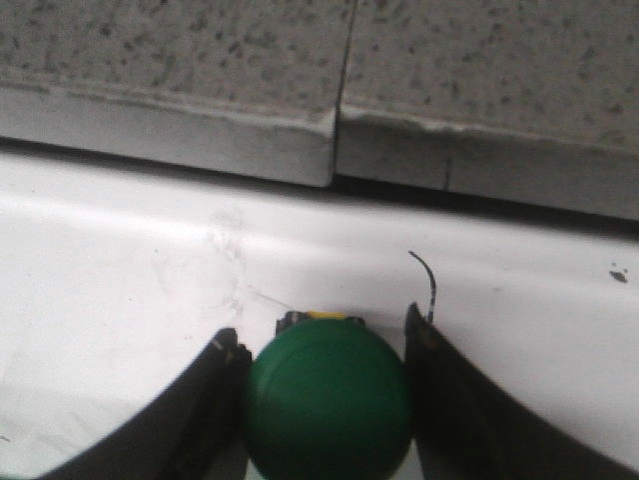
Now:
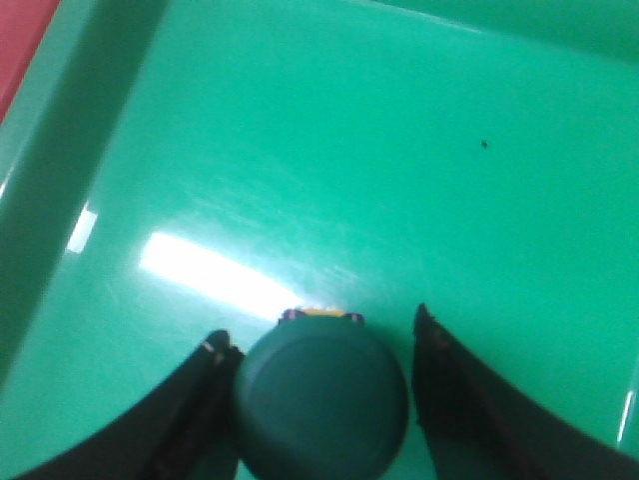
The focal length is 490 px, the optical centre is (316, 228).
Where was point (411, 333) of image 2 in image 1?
on the gripper
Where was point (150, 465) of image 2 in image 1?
on the gripper
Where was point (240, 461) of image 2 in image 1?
on the gripper
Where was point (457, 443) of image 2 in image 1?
on the gripper
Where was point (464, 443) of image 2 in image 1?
on the gripper
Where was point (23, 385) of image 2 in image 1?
out of view
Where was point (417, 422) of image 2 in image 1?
on the gripper
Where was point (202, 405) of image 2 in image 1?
on the gripper
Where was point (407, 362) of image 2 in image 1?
on the gripper
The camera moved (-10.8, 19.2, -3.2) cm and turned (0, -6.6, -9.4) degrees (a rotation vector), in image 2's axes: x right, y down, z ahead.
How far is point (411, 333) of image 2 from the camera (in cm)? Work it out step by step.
In image 1: it moves with the camera, so can't triangulate
Estimated depth ≈ 10.6 cm
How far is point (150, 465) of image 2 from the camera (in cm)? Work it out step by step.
In image 1: it moves with the camera, so can't triangulate
Estimated depth ≈ 6.4 cm
